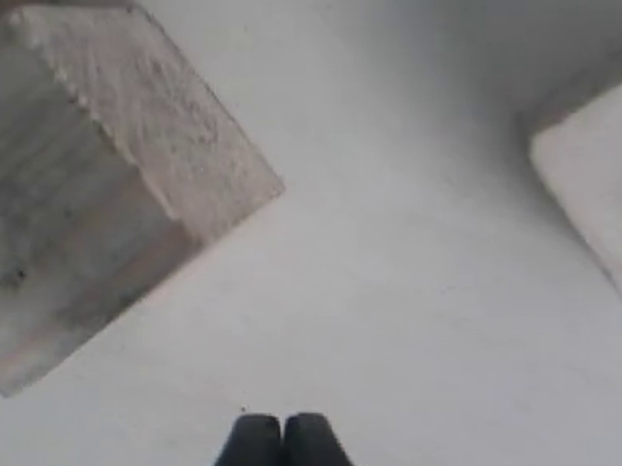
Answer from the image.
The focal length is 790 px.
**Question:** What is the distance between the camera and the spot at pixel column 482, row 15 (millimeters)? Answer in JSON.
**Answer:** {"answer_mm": 154}

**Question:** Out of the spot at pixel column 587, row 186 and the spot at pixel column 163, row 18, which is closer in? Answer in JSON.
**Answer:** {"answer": "spot at pixel column 587, row 186"}

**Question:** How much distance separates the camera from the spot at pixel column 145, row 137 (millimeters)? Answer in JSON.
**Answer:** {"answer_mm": 132}

